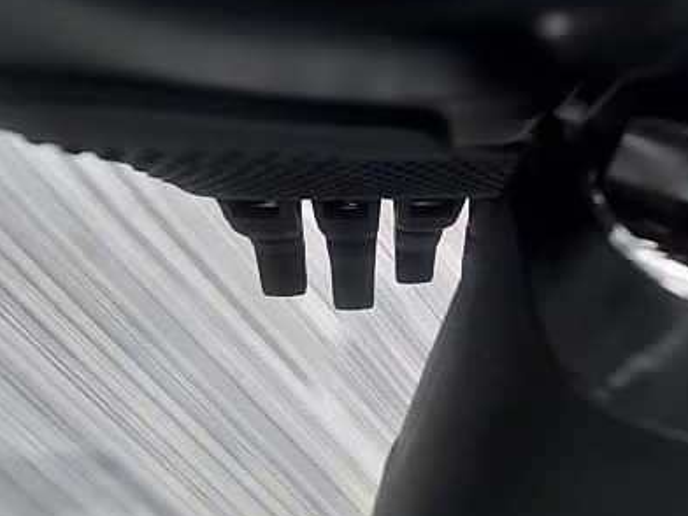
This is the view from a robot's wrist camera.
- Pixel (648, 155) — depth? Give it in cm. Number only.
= 5.6
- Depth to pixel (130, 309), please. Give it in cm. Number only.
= 30.5
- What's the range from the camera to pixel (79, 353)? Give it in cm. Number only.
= 28.2
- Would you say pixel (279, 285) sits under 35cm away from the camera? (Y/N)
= Y.
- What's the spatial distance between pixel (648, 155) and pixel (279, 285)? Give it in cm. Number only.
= 10.6
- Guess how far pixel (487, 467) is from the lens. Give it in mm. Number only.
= 61
